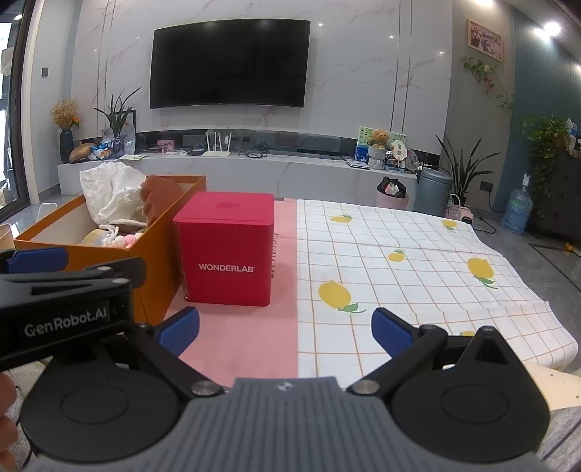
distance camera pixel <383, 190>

1.50 m

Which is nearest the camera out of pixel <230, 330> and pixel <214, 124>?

pixel <230, 330>

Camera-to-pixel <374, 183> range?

1.78 m

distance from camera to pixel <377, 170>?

1.78 m

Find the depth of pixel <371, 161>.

1.85 m

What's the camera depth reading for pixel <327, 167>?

1.76 m

